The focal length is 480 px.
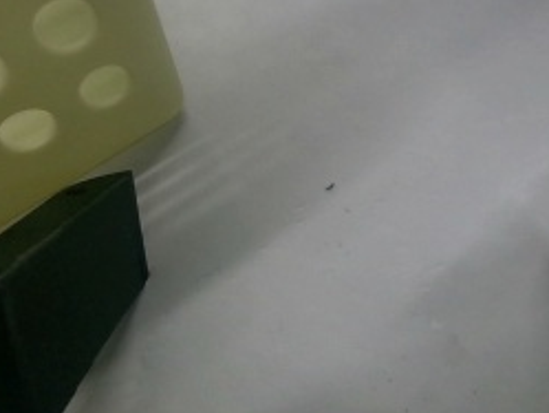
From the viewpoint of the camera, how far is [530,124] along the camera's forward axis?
0.106 meters

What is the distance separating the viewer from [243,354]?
91 mm

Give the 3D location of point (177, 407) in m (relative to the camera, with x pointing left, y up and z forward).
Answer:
(0.017, -0.036, 0.088)

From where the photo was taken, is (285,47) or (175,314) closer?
(175,314)

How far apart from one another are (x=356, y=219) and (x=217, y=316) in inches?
1.34

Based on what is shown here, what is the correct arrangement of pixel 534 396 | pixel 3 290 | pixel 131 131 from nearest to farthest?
pixel 3 290 < pixel 534 396 < pixel 131 131

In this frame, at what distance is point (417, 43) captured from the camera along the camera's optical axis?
11.9cm

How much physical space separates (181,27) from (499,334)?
0.104m

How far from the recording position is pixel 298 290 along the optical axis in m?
0.095

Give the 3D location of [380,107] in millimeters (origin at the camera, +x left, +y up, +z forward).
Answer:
(-25, 24, 111)

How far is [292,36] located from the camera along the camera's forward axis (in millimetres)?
122

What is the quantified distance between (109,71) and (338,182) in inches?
1.94

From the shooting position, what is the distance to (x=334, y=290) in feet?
0.309

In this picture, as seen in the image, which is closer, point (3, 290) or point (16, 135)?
point (3, 290)

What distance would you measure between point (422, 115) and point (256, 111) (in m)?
0.039

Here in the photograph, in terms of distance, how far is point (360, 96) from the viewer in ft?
0.371

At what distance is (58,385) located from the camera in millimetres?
70

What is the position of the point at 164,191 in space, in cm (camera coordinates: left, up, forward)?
(2.3, 0.3, 10.7)

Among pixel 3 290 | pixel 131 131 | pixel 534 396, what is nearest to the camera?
pixel 3 290

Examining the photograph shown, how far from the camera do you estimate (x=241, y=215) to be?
0.337 ft

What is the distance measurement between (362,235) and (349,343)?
2.2cm
